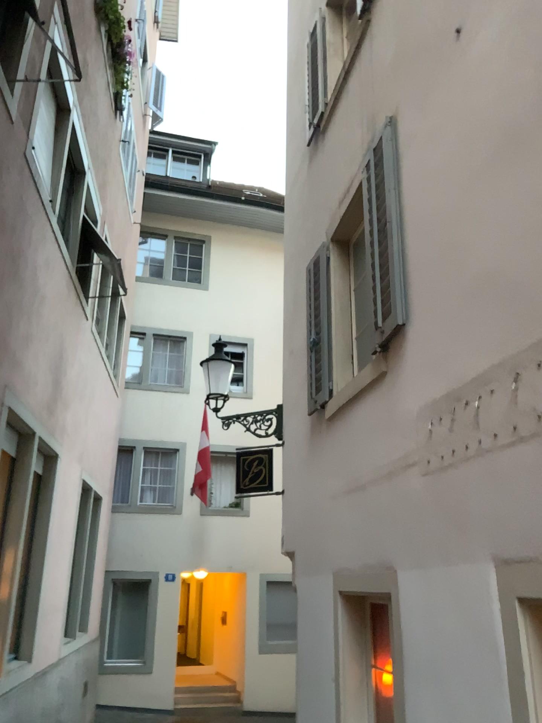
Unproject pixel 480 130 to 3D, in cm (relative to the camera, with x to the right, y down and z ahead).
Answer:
(102, -109, 294)

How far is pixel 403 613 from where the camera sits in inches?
130

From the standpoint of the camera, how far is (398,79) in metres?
4.12

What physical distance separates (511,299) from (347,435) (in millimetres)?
2298

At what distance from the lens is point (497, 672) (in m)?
2.46

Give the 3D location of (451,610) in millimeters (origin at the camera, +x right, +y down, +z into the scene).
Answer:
(843, 1187, 2803)

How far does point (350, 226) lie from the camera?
4.97m

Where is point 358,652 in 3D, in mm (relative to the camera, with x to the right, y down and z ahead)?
(652, 2194, 4445)

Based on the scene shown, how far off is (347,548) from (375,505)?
62 centimetres

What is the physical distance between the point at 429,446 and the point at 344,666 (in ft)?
7.19

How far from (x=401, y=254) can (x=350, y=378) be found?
138cm

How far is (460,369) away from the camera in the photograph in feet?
9.71

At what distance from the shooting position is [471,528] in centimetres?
271

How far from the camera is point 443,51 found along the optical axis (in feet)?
11.4

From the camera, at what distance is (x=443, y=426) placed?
10.0 ft

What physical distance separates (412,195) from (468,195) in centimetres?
75

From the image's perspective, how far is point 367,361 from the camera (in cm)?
430
